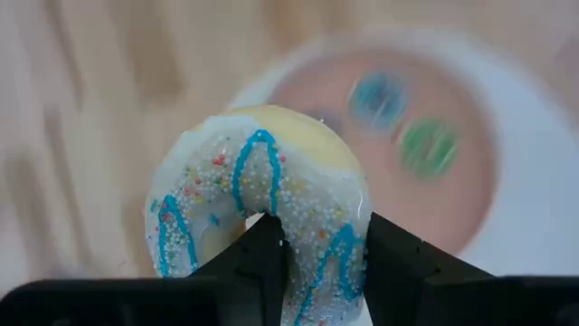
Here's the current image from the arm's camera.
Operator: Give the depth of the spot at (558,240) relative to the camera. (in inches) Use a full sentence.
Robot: The spot at (558,240) has a depth from the camera of 10 inches.
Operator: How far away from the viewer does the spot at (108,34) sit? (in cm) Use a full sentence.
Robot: In this image, the depth of the spot at (108,34) is roughly 26 centimeters.
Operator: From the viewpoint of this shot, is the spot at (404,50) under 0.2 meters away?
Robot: no
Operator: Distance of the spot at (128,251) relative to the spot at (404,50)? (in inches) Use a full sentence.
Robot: The spot at (404,50) and the spot at (128,251) sit about 12 inches from each other.
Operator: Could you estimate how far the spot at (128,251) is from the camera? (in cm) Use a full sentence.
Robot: Looking through the camera, the spot at (128,251) is about 25 centimeters away.
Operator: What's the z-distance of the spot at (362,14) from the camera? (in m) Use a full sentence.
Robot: Seen from the camera, the spot at (362,14) lies at a depth of 0.27 meters.
